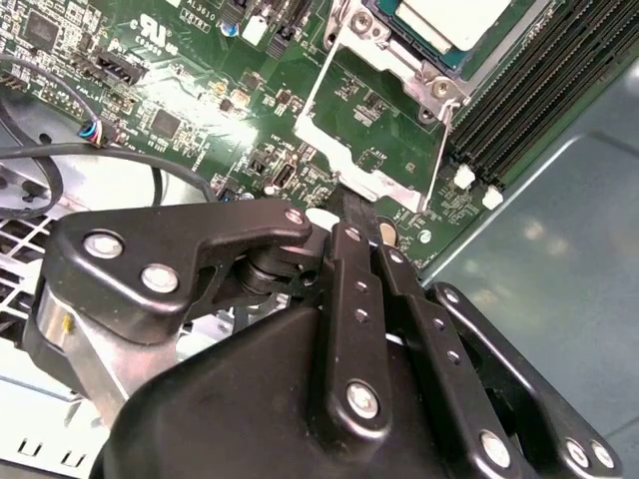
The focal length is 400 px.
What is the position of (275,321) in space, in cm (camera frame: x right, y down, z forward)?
(-0.9, 1.7, 8.1)

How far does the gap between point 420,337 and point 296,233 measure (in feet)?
0.140

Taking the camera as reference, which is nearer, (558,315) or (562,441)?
(562,441)

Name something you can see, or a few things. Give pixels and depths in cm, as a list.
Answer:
- open metal load plate (351,33): 16.4 cm
- cpu (451,18): 16.0 cm

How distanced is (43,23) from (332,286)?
0.169 meters

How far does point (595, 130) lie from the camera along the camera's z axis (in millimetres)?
182

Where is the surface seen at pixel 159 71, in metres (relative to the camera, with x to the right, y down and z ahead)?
(-0.070, -0.073, 0.173)

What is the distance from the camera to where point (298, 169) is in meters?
0.201

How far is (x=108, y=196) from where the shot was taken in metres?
0.219

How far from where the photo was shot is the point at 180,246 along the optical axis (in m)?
0.079

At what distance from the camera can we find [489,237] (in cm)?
20.9

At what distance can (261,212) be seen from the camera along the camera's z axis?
10.8 cm

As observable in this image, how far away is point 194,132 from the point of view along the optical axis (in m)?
0.189

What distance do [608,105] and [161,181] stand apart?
0.221m

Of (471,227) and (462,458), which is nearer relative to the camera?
(462,458)

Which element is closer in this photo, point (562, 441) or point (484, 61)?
point (562, 441)

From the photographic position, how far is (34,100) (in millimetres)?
189

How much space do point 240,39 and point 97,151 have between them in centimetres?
8.2
